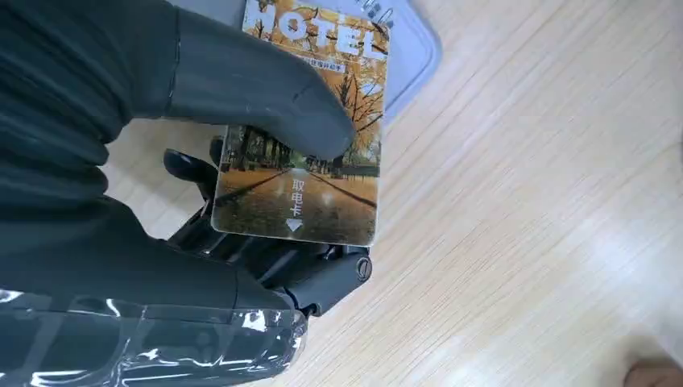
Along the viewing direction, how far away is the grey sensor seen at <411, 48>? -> 6.3 inches
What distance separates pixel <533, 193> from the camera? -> 8.9 inches
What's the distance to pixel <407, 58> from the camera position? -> 6.3 inches
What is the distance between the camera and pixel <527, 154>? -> 8.5 inches
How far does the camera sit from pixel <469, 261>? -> 9.3 inches
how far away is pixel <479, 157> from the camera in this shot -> 8.2 inches
